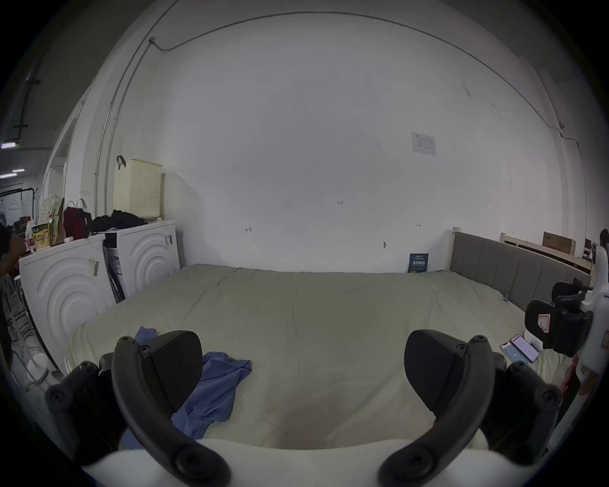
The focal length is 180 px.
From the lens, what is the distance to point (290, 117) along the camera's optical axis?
3.595 ft

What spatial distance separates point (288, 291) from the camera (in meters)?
0.880

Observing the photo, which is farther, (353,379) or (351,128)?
(351,128)

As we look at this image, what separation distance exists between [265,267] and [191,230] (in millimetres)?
706

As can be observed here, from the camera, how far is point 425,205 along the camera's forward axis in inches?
44.86

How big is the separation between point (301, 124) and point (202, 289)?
1236 mm

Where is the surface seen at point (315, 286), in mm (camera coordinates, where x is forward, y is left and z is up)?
(946, -57, -226)

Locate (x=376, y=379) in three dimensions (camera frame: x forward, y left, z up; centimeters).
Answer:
(35.6, -18.6, -35.1)

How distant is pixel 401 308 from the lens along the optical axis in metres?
0.683

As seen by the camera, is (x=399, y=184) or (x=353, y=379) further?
(x=399, y=184)

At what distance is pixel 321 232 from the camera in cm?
123.0

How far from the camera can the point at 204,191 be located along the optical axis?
1.236 m

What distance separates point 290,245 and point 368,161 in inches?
31.91

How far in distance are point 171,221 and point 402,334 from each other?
1.558 m

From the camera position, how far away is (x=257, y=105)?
42.75 inches

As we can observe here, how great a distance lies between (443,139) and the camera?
1017 mm

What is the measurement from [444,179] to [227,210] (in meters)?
1.702

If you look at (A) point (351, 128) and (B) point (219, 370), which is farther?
(A) point (351, 128)

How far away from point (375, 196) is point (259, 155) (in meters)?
0.869

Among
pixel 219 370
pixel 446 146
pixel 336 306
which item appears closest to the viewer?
pixel 219 370

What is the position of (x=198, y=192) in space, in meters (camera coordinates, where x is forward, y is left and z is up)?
(1.241, 0.850, 0.410)

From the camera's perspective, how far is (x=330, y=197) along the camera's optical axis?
3.891 feet

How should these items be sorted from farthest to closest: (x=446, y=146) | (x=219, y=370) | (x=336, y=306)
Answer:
(x=446, y=146) > (x=336, y=306) > (x=219, y=370)
